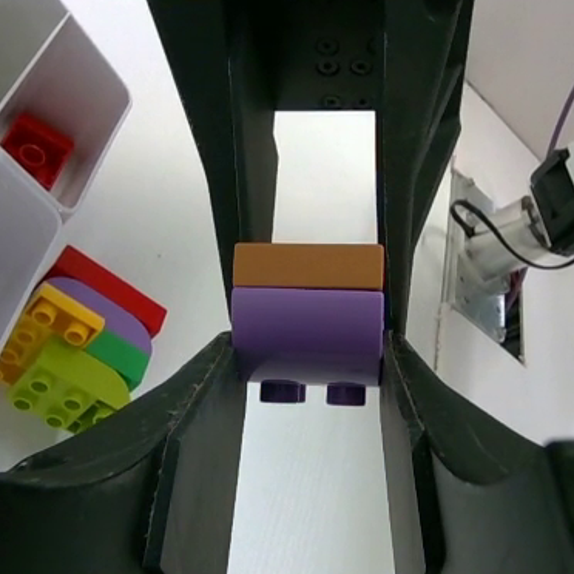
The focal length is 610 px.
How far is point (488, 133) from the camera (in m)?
0.82
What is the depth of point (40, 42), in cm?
30.4
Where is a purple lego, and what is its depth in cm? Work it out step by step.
Location: (122, 323)
Edge pixels: (54, 278), (152, 343)
Span in pixels = √((152 - 54)² + (343 - 278)²) = 118 px
Actual span ≈ 5.7 cm
Depth = focal length × actual span / span in pixels = 610 × 5.7 / 118 = 29.5 cm
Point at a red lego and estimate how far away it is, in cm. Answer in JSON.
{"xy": [43, 150], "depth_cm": 33.2}
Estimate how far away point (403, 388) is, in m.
0.11
